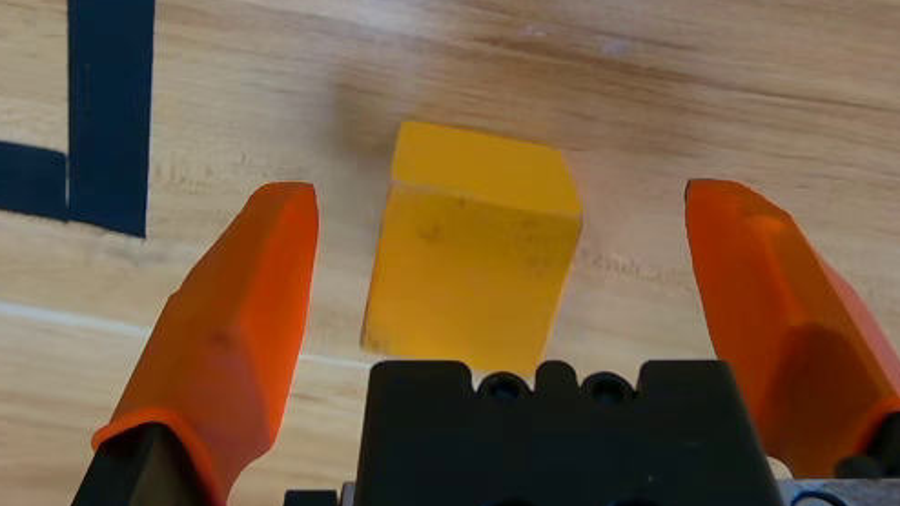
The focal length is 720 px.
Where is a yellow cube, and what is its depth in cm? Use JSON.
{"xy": [483, 213], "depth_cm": 13.1}
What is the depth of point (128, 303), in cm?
19.2
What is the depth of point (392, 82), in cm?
16.9
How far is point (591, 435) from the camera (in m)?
0.073
